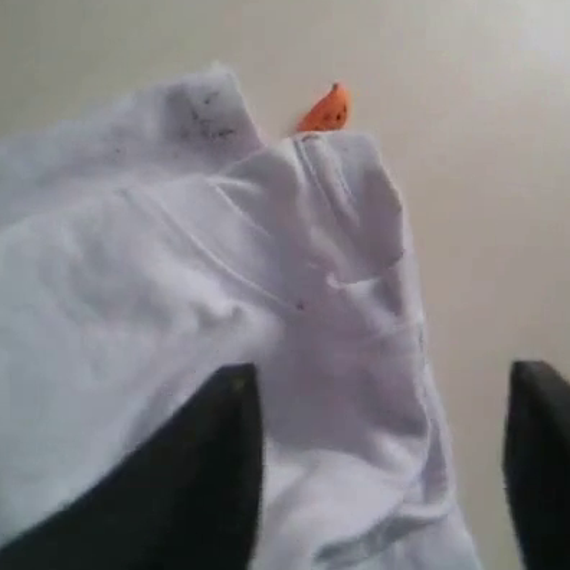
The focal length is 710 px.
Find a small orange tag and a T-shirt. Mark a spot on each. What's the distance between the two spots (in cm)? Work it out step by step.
Small orange tag: at (326, 108), depth ≈ 29.2 cm
T-shirt: at (137, 317), depth ≈ 23.6 cm
Offset in the image plane ≈ 9.8 cm
Depth offset = 29.2 - 23.6 = 5.6 cm
Straight-line distance = √(offset in the image plane² + depth offset²) = √(9.8² + 5.6²) = 11.3 cm
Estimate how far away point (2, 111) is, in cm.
25.0
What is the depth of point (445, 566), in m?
0.269
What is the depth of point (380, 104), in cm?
30.2
